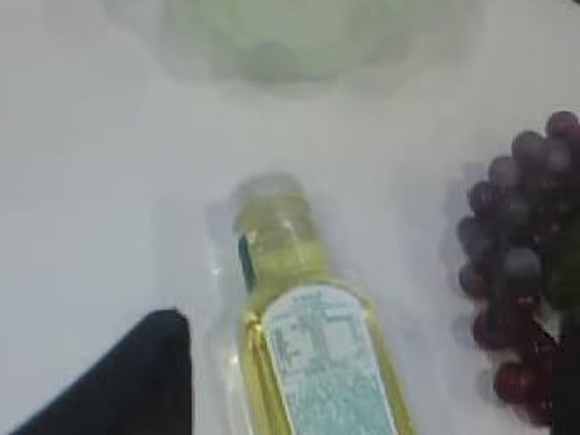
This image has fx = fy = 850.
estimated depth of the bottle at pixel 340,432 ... 341 mm
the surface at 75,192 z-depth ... 473 mm
